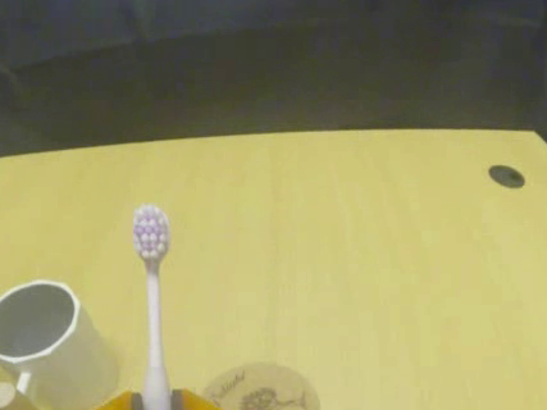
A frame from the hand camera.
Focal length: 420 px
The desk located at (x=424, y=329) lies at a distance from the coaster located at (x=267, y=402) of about 0.154m.
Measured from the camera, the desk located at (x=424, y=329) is 0.331m away.
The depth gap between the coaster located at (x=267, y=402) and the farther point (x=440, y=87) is 0.286m.
